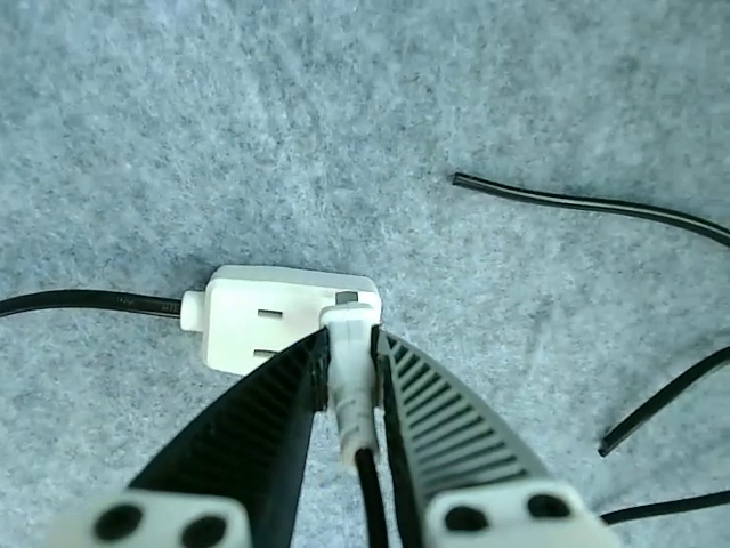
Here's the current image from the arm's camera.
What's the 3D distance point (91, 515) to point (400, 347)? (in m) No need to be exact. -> 0.07
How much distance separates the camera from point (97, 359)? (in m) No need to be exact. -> 0.17
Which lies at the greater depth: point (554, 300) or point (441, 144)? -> point (554, 300)
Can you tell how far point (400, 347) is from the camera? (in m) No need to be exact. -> 0.12
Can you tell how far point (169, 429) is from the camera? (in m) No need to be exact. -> 0.18
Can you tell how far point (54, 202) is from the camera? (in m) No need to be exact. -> 0.15
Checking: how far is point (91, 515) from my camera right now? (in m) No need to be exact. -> 0.07
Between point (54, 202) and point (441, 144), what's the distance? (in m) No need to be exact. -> 0.11
